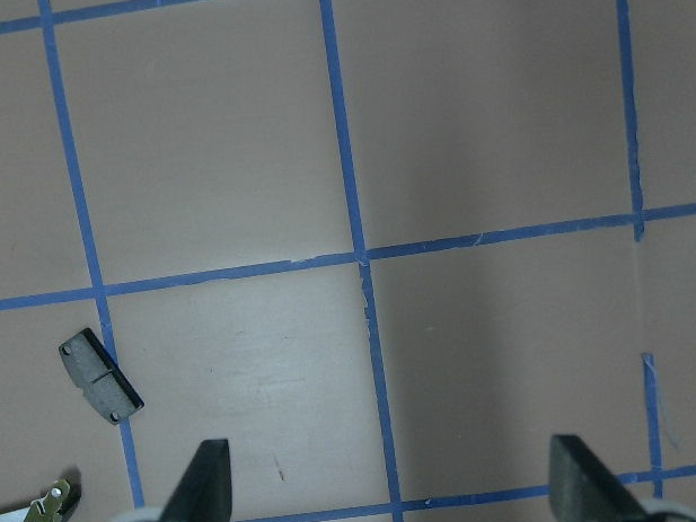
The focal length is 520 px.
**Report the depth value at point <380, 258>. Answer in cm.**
approx. 46.6 cm

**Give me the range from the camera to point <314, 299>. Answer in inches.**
approx. 18.6 in

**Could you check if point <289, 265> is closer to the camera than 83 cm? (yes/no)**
yes

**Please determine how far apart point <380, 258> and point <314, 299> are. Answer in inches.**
approx. 2.8 in

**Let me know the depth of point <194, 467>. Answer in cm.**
approx. 12.7 cm

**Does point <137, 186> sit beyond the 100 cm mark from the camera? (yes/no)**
no

